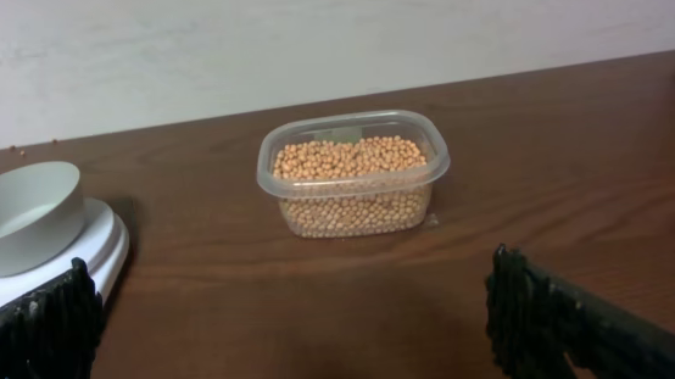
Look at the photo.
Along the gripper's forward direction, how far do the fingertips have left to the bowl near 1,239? about 16.4 centimetres
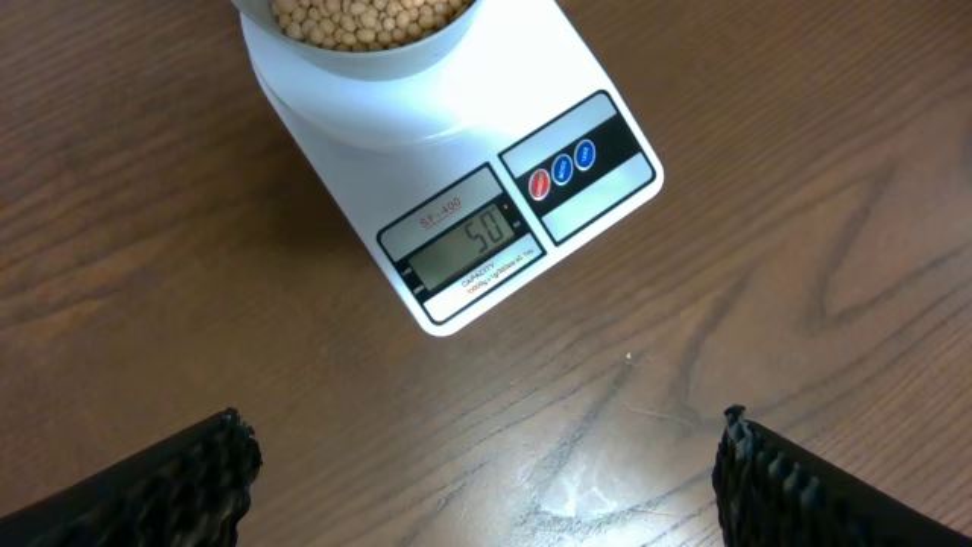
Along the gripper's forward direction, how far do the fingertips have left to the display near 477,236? about 16.0 centimetres
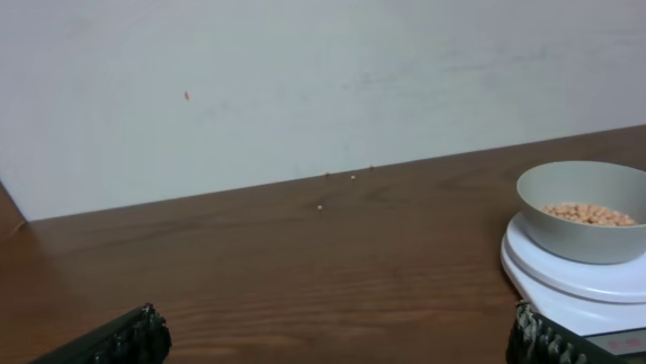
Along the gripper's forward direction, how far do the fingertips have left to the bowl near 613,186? about 24.7 centimetres
